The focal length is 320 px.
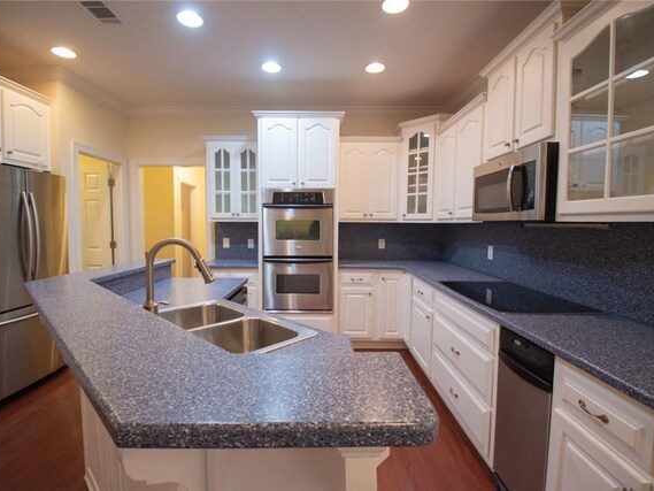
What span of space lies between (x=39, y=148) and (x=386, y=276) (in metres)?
3.28

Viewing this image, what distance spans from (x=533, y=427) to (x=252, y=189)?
3022mm

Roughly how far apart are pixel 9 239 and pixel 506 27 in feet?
12.3

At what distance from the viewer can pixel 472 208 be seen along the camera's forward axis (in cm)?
236

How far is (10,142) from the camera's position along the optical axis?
7.46 feet

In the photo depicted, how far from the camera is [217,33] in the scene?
2186 millimetres

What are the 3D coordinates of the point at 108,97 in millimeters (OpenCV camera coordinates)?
(-2316, -1570, 3253)

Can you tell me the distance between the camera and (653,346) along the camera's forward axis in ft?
3.87

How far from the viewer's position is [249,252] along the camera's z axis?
3.76 meters

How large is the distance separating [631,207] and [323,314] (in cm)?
241

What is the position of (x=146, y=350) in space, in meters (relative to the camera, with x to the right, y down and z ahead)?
(-0.40, 0.23, 0.68)

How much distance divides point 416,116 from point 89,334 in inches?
146

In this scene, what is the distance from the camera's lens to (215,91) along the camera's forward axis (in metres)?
3.18

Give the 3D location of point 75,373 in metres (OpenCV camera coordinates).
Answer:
(-0.50, 0.25, 0.61)

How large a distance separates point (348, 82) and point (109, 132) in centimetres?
262

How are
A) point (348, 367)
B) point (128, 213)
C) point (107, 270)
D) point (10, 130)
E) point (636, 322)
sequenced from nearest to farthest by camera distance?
1. point (348, 367)
2. point (636, 322)
3. point (107, 270)
4. point (10, 130)
5. point (128, 213)

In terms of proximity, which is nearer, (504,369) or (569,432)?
(569,432)

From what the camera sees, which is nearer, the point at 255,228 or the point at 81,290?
the point at 81,290

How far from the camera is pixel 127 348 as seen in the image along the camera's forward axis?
68cm

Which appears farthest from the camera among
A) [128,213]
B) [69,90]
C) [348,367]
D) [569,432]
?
[128,213]

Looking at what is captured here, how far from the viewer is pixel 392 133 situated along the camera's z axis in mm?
3730

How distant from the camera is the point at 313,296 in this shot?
10.3 feet

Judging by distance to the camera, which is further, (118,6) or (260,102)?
(260,102)
